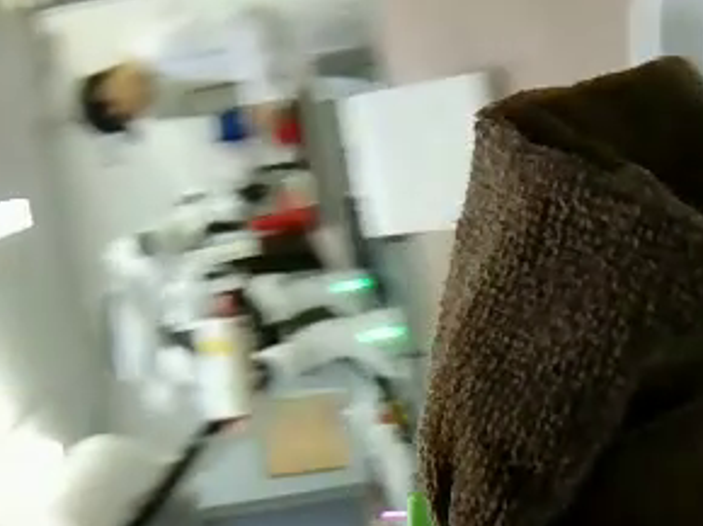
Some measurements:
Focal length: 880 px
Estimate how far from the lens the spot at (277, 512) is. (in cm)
Around 573.5 cm.
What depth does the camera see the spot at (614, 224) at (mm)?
It's about 111 mm away.
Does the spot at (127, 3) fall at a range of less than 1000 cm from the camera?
yes
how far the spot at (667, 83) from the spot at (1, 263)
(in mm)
My estimate is 4670 mm.
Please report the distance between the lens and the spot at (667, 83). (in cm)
It's about 12.9 cm away.
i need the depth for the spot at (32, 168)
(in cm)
That's 525.3 cm.
